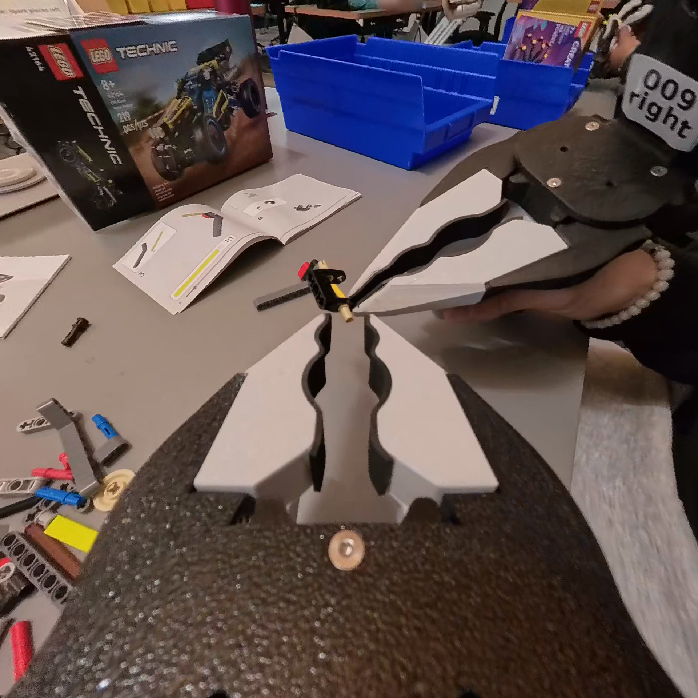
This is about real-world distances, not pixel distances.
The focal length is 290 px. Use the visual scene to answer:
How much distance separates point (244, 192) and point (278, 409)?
13.59 inches

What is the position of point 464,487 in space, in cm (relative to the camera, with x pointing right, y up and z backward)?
(2.5, -3.0, -6.4)

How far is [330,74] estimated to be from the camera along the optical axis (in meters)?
0.40

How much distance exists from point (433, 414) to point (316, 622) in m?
0.05

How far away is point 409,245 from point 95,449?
21.3cm

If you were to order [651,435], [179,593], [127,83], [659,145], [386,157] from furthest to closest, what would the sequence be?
[386,157]
[127,83]
[651,435]
[659,145]
[179,593]

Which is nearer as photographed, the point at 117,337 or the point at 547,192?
the point at 547,192

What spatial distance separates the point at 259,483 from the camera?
6.4 cm

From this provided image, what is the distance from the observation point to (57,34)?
0.23 meters

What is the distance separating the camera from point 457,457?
70mm

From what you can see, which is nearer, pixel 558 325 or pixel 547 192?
pixel 547 192

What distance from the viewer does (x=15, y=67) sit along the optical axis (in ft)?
0.72

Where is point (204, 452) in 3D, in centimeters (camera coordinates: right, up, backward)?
(-3.5, -2.5, -7.1)

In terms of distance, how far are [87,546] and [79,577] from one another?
0.01m

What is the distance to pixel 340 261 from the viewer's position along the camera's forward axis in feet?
0.94

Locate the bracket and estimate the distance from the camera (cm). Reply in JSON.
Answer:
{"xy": [325, 284], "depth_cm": 15.1}

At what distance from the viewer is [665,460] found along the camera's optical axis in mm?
206

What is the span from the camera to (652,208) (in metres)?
0.13

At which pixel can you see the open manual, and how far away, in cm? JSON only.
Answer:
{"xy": [234, 234], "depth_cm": 27.1}
